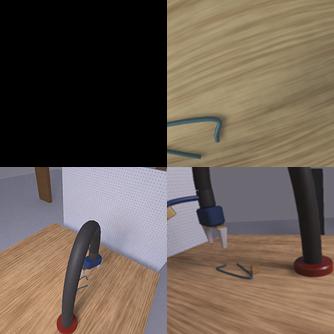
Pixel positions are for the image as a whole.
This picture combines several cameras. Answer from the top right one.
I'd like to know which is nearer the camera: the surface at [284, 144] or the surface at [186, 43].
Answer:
The surface at [186, 43].
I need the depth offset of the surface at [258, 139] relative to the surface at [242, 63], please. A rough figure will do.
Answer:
Around 1 inch.
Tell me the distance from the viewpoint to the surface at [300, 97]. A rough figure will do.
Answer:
Around 7 inches.
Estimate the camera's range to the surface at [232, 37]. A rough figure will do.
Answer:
Around 6 inches.
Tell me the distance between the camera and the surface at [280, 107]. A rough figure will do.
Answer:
Around 7 inches.
